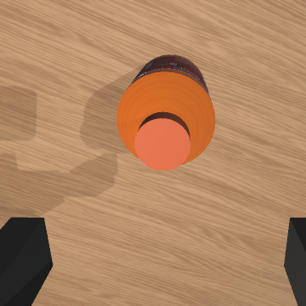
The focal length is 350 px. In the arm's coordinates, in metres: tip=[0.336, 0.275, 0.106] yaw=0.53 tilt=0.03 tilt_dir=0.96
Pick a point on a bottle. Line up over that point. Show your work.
Bottle: pixel (166, 110)
Going straight down, the gripper lands at: (173, 153)
Offset right in the picture ≈ -0.004 m
Offset up in the picture ≈ 0.019 m
Picture right, in the arm's axes = (cos(yaw), sin(yaw)) = (cos(0.53), sin(0.53)) = (0.863, 0.506)
Picture up, in the arm's axes = (-sin(yaw), cos(yaw)) = (-0.506, 0.863)
Move = offset right · picture right + offset up · picture up = -0.004 · (0.863, 0.506) + 0.019 · (-0.506, 0.863) = (-0.013, 0.014) m
Goal = tip + move = (0.336, 0.275) + (-0.013, 0.014) = (0.323, 0.289) m
Length of the move = √((-0.013)² + 0.014²) = 0.019 m
Lined up already (within 0.02 m)? 0.019 < 0.02, so yes
